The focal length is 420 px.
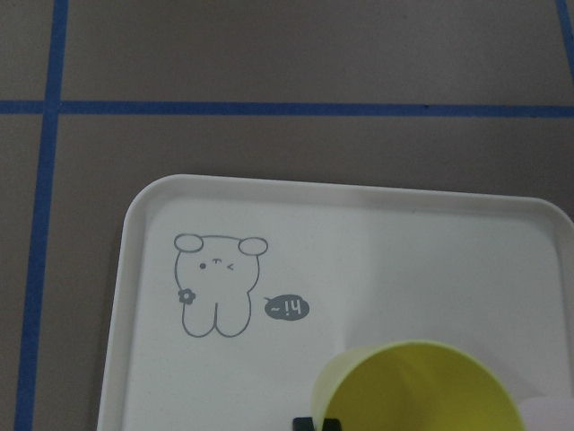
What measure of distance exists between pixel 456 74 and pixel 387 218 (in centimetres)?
13.5

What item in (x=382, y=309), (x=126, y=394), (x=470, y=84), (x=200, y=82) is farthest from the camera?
(x=470, y=84)

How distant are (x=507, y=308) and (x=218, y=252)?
19.9 cm

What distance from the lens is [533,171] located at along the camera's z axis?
31.3cm

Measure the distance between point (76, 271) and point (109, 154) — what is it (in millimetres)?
79

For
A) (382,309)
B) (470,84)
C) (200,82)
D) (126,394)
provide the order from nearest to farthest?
1. (126,394)
2. (382,309)
3. (200,82)
4. (470,84)

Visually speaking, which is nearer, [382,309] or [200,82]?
[382,309]

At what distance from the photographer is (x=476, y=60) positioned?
13.07 inches

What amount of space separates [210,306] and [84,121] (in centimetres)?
15.2

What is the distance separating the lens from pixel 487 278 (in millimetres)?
288

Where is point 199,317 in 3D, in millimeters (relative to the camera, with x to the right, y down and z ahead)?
(-55, 62, 260)

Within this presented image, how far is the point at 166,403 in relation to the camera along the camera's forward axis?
0.246 m

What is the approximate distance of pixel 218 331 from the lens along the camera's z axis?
0.259m

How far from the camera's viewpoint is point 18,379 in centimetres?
24.1

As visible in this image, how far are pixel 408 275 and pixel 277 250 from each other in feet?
0.297

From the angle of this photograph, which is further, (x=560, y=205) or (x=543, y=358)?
(x=560, y=205)

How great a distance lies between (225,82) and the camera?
30.3cm

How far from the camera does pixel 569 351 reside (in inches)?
11.02

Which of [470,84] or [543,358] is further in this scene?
[470,84]

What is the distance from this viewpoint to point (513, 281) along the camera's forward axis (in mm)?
290

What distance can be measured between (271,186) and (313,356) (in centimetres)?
11.4

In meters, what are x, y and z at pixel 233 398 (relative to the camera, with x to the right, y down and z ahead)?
(-0.032, 0.109, 0.251)

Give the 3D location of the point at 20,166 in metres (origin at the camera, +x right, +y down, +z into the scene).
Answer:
(-0.174, -0.033, 0.271)
